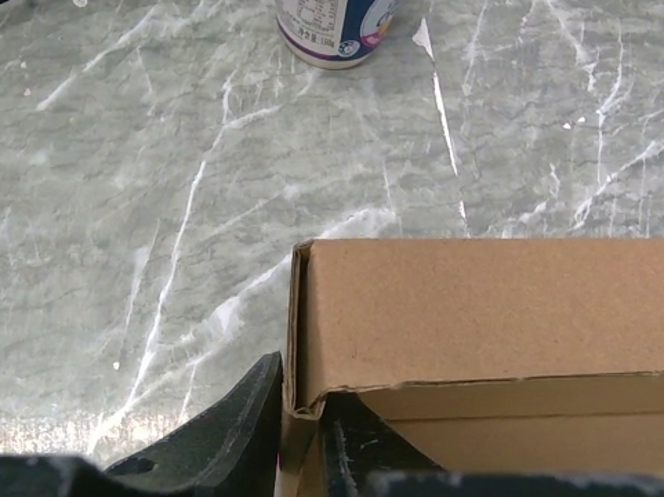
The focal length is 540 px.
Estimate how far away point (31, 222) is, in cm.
22.5
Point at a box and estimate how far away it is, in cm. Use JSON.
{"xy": [514, 356], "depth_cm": 11.8}
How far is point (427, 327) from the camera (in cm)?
12.0
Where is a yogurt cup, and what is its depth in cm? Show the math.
Position in the image: (333, 15)
Edge pixels: (278, 20), (391, 20)
Apparent size = 391 - 278 = 113 px
Actual size ≈ 5.3 cm
Depth = focal length · actual size / apparent size = 540 · 5.3 / 113 = 25.3 cm
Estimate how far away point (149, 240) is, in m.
0.230
